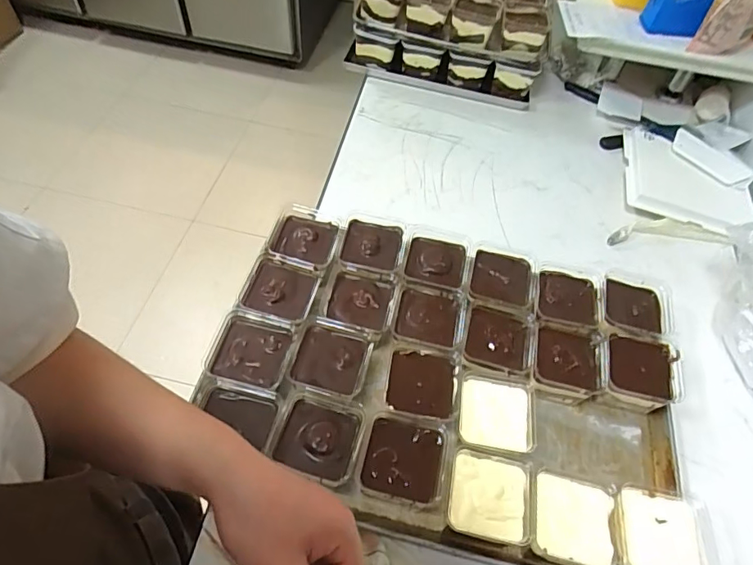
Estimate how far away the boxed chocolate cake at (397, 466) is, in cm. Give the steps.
Edge pixels: (365, 452), (440, 470)
Real span ≈ 8.8 cm
Apparent span = √((440 − 365)² + (470 − 452)²) = 77 px
Focal length ≈ 490 px
Distance from the camera = focal length × real span / apparent span = 490 × 8.8 / 77 = 56.0 cm
